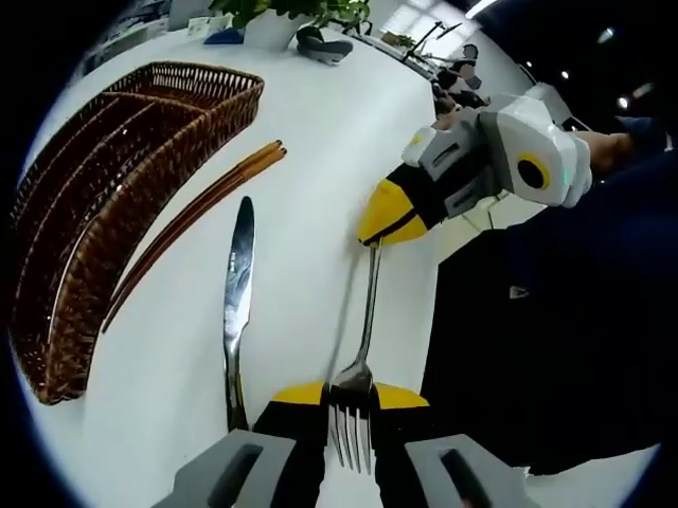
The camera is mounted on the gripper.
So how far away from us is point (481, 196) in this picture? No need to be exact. 16 cm
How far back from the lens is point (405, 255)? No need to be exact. 23 cm
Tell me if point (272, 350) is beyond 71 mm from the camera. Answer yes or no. Yes
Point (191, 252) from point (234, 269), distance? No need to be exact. 4 cm
